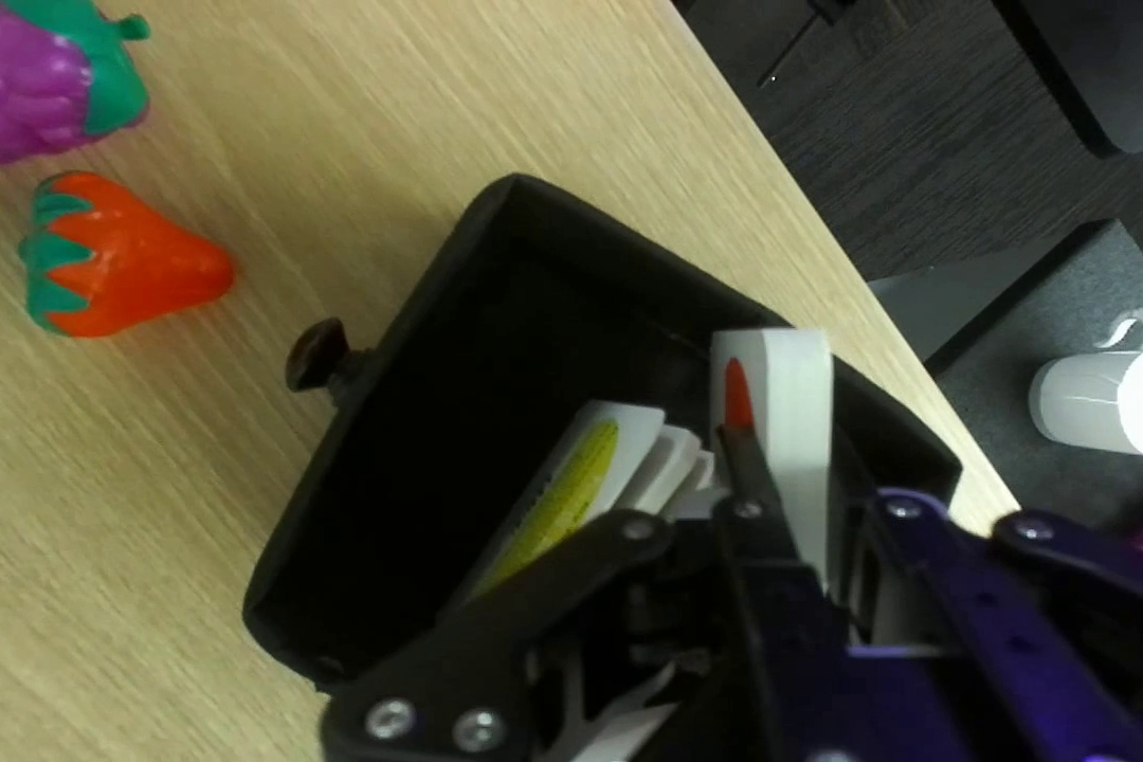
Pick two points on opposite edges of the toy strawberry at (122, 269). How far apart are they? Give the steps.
Actual size ≈ 4.1 cm
Edges: (91, 174), (140, 321)
Size in the image = √((140 - 91)² + (321 - 174)²) = 155 px
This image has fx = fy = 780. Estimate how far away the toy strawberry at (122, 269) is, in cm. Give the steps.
Distance from the camera = focal length · actual size / size in the image = 780 · 4.1 / 155 = 20.6 cm
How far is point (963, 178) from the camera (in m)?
1.27
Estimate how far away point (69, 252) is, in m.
0.20
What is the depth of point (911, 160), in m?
1.24
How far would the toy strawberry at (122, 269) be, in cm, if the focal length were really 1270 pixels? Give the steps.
Distance from the camera = focal length · actual size / size in the image = 1270 · 4.1 / 155 = 33.6 cm
